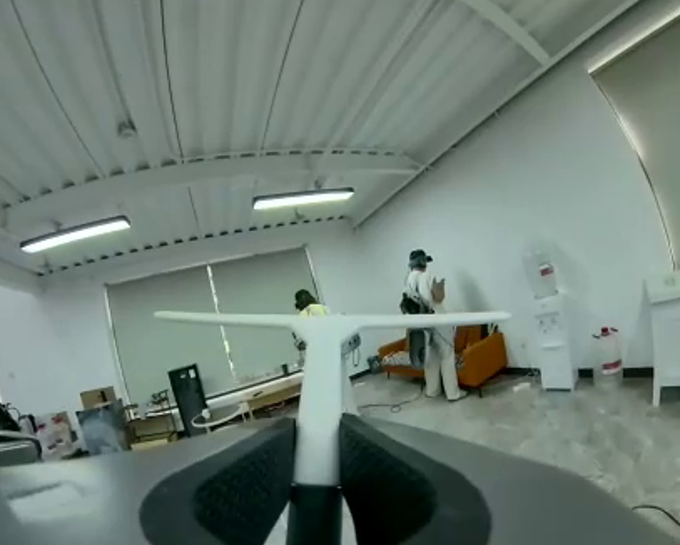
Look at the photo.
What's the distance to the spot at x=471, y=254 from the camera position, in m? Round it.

About 3.07 meters.

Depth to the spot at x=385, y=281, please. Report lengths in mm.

About 4696 millimeters.

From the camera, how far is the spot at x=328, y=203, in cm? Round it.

About 417 centimeters.

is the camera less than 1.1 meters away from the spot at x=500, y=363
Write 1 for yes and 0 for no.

0

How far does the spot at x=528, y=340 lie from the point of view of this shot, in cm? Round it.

About 251 centimeters.

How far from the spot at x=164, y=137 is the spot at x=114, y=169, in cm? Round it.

About 62 centimeters.

